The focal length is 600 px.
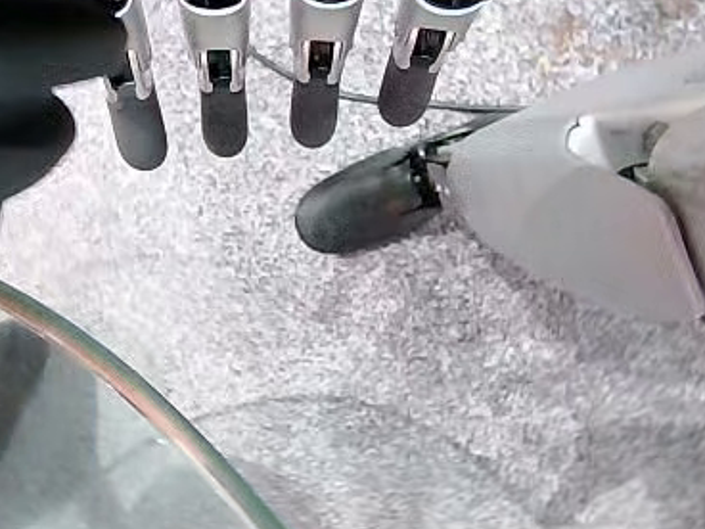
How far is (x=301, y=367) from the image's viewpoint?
1.804 ft

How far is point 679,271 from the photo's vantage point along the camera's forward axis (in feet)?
0.632

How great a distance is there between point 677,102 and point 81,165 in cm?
48.4

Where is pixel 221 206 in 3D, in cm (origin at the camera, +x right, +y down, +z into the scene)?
(-12.0, -5.3, 54.2)

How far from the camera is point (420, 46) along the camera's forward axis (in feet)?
0.466

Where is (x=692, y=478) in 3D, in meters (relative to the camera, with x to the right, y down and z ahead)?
(0.285, 0.183, 0.567)

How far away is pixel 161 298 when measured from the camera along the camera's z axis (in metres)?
0.544

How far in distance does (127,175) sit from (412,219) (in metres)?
0.261

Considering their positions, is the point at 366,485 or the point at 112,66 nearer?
the point at 112,66

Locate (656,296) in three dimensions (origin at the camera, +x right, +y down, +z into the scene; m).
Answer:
(0.093, 0.010, 0.207)

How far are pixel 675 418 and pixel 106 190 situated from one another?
53.7cm

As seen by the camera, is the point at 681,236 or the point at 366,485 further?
the point at 366,485

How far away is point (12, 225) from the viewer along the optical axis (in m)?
0.537

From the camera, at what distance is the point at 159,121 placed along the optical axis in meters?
0.140

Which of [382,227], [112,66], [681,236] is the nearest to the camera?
[112,66]

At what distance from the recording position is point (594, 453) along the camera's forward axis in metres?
0.562

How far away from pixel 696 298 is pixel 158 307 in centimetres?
45.1

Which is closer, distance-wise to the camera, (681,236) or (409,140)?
(681,236)

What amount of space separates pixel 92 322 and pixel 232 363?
140mm

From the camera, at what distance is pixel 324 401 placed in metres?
0.552

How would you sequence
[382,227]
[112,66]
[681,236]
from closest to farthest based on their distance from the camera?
1. [112,66]
2. [681,236]
3. [382,227]

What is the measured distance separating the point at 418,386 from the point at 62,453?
1.127ft

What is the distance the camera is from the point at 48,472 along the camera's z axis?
0.548 metres
